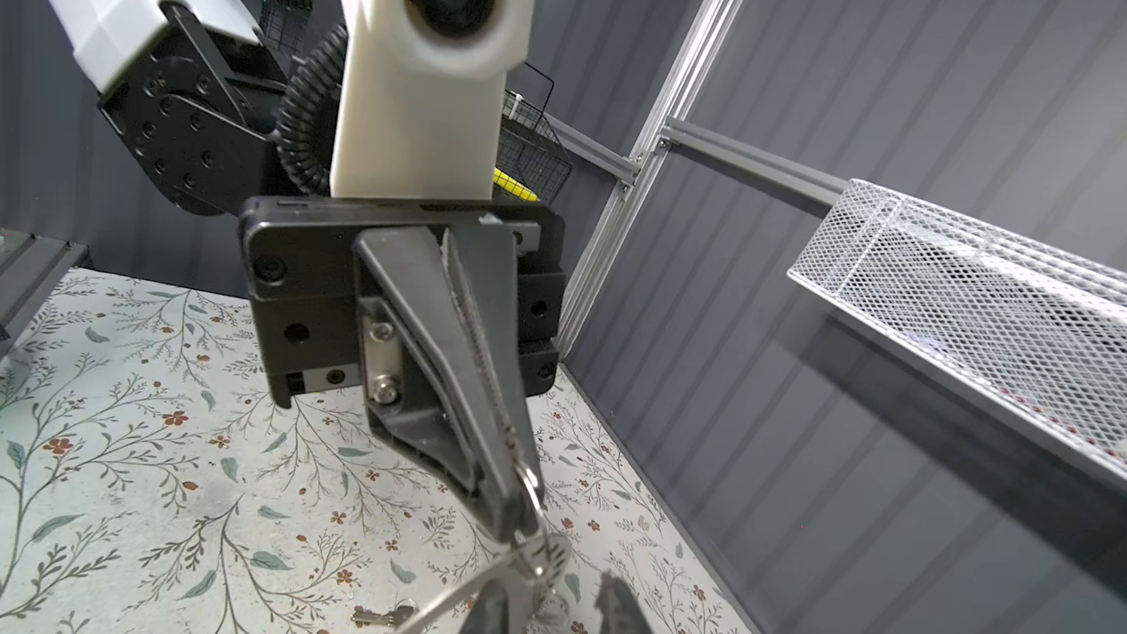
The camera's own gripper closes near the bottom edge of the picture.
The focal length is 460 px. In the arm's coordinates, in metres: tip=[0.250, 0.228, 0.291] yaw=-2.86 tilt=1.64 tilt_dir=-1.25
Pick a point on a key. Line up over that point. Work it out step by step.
Key: at (375, 618)
Spot straight below the gripper: below the image
Gap right in the image ≈ -0.014 m
Gap up in the image ≈ 0.192 m
Image right, in the arm's axes = (cos(yaw), sin(yaw)) = (cos(-2.86), sin(-2.86)) = (-0.961, -0.278)
Image up, in the arm's axes = (-sin(yaw), cos(yaw)) = (0.278, -0.961)
Move = gap right × image right + gap up × image up = -0.014 × (-0.961, -0.278) + 0.192 × (0.278, -0.961) = (0.067, -0.181) m
Target = tip + move = (0.250, 0.228) + (0.067, -0.181) = (0.317, 0.047) m
Length of the move = √(0.067² + (-0.181)²) = 0.193 m
Lined up before moving (within 0.02 m)? 0.193 ≥ 0.02, so no
